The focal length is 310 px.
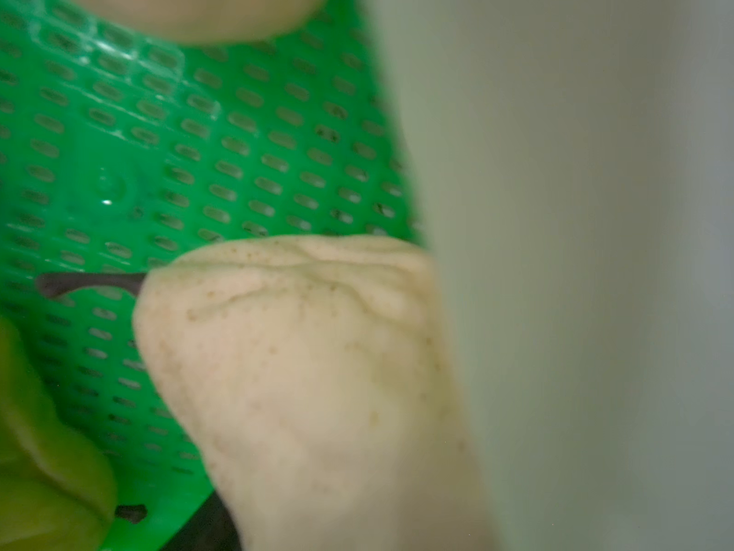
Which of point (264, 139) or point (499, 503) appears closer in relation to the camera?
point (499, 503)

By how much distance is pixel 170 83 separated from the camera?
85 mm

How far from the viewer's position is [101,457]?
0.337 ft

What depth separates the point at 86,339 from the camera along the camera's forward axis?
99 millimetres

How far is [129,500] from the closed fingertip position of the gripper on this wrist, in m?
0.089

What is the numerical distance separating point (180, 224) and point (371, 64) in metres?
0.071

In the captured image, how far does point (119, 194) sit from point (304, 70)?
63 mm

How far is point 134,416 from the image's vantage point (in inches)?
4.18

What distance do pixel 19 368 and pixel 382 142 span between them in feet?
0.395

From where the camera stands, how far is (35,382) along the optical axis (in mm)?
94

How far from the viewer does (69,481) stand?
91 millimetres

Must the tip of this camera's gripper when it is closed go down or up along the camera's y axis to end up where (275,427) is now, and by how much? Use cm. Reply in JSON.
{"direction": "up", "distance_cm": 2.1}

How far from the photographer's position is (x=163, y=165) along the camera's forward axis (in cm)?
9.0

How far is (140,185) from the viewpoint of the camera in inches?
3.56

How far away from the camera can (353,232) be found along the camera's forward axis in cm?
9.8

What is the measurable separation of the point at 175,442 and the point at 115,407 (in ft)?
0.071

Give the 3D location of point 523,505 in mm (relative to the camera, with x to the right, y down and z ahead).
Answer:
(33, 45, 65)

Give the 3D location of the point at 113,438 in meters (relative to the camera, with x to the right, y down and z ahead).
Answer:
(-0.084, 0.051, 0.107)

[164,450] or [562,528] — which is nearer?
[562,528]

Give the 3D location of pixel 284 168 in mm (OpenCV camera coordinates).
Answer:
(-25, -30, 93)

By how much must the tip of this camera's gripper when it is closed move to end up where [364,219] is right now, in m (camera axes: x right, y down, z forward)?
(-0.005, -0.066, 0.002)

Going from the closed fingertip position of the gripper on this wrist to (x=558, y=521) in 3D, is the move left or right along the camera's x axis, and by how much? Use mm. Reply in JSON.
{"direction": "right", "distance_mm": 46}

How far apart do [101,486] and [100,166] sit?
0.089 metres
